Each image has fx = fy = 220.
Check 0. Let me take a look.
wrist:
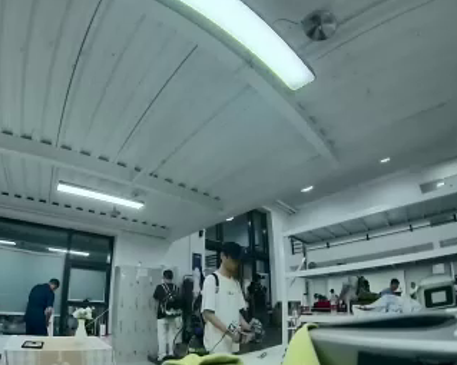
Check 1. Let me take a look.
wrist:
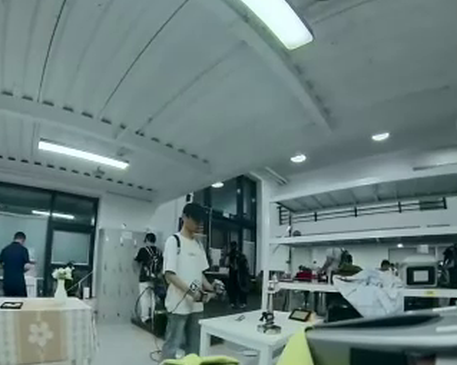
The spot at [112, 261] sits 3.43 m from the camera.
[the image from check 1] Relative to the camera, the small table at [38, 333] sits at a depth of 0.86 m.
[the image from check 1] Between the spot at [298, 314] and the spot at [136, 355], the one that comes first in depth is the spot at [298, 314].
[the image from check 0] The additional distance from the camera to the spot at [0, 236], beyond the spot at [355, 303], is 0.97 m.
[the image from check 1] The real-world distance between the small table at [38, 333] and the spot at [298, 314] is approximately 1.96 m.
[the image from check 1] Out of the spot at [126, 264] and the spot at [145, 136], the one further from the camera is the spot at [126, 264].
